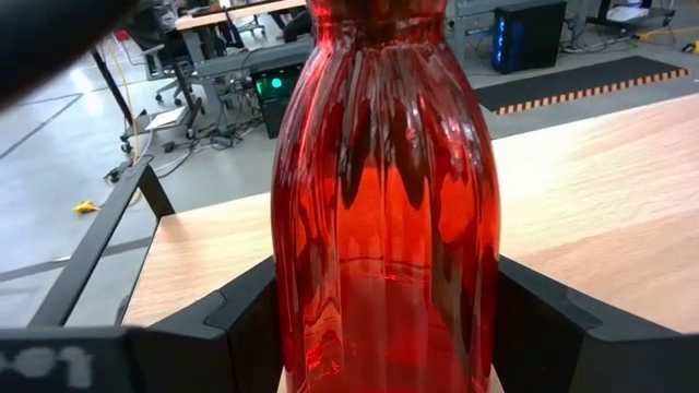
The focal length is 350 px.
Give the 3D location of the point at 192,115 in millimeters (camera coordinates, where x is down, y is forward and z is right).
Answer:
(-695, 2891, -1305)

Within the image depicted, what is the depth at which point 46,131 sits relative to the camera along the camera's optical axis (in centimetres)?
332.0

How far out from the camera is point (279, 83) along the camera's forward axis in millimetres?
2513

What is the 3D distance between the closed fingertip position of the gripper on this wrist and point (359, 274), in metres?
0.03

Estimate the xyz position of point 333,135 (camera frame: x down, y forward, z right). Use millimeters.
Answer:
(-13, 74, -4)

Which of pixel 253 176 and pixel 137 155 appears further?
pixel 137 155

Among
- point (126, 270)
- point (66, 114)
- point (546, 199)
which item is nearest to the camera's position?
point (546, 199)

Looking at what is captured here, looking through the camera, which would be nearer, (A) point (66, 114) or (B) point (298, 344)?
(B) point (298, 344)

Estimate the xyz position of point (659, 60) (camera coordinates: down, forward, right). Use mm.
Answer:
(-1058, 2659, 2335)

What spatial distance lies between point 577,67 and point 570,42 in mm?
479

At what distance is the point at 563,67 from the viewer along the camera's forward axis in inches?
111.24

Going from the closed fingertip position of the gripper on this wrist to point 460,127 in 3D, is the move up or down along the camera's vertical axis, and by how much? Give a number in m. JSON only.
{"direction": "up", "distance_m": 0.034}

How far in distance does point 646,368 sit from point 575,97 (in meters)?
2.87

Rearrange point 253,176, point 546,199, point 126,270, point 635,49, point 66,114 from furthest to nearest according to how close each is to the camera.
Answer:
point 66,114 > point 635,49 > point 253,176 > point 126,270 > point 546,199

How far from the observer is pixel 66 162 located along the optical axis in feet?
8.98

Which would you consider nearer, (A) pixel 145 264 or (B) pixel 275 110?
(A) pixel 145 264

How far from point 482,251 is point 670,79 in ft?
10.79

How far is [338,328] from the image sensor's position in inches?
3.19

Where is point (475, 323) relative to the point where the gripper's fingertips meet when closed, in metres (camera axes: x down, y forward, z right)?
(0.009, -0.029, 0.018)

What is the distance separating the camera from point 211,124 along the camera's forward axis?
9.475 feet

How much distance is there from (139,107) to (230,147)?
4.179ft

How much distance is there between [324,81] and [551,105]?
2.72 metres

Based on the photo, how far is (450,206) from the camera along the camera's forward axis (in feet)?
0.24

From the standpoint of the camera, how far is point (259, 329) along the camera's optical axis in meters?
0.07

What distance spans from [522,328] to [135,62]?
372.5cm

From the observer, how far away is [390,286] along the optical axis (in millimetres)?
78

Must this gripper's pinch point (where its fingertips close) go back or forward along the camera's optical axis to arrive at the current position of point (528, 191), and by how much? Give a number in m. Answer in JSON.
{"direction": "forward", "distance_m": 0.057}
